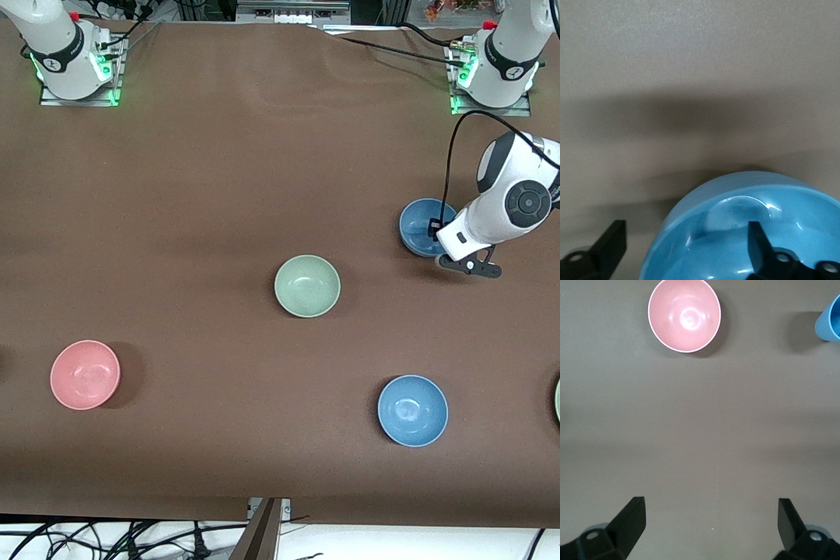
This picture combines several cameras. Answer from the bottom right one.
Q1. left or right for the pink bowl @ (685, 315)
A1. left

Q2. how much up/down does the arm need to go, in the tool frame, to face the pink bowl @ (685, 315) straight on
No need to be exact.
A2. 237 mm up

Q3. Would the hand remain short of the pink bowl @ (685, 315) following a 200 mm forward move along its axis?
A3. yes

